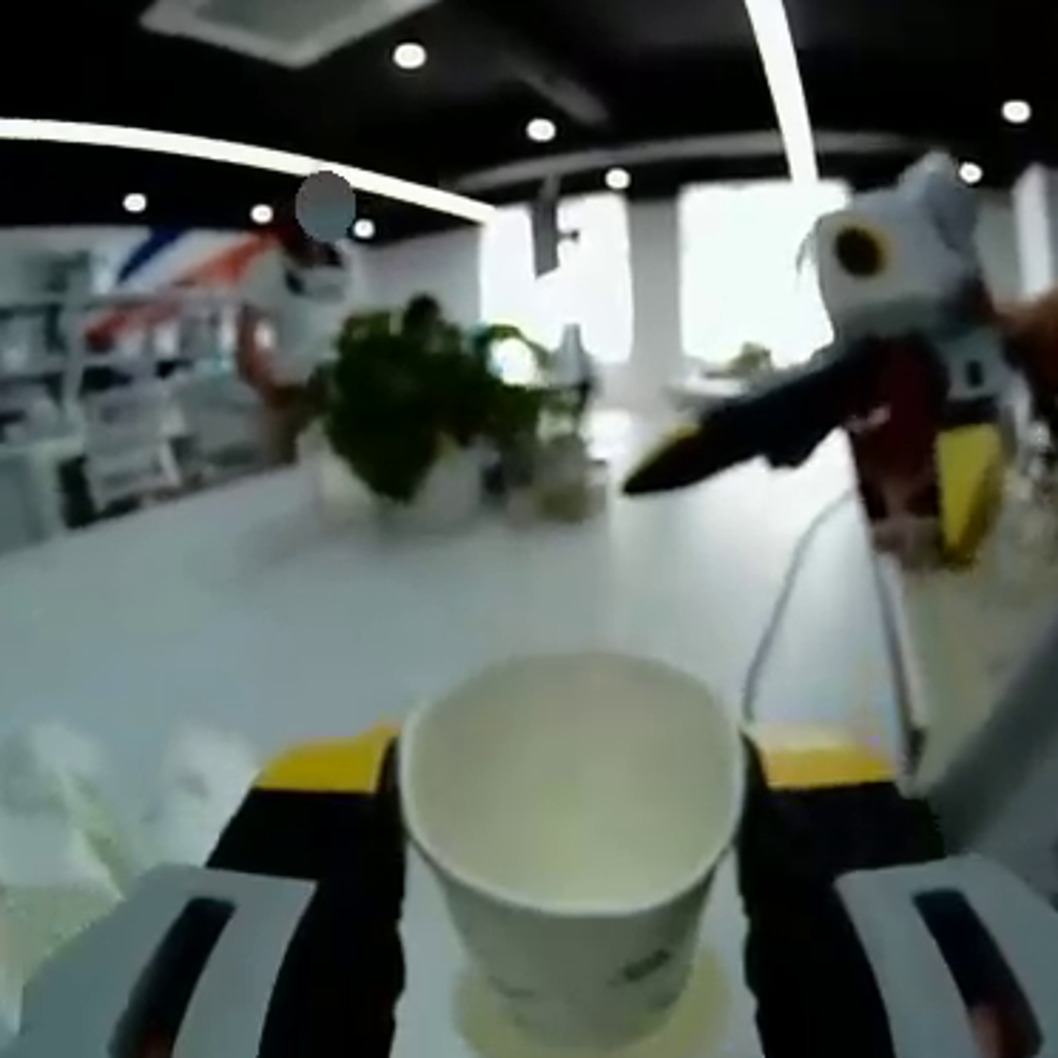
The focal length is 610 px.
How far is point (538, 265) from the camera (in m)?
2.234
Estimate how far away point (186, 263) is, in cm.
461.5
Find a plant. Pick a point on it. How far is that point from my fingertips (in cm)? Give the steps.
Where the fingertips would meet: pixel (537, 713), depth ≈ 12.4 cm
Plant: pixel (408, 391), depth ≈ 71.1 cm
Forward = object depth - fingertip depth = 71.1 - 12.4 = 58.7 cm
Right of the fingertips ≈ -16.7 cm
Down from the fingertips ≈ -15.7 cm
Distance = sqrt(forward^2 + right^2 + down^2) = sqrt(58.7^2 + (-16.7)^2 + (-15.7)^2) = 63.0 cm
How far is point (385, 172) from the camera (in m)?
4.713
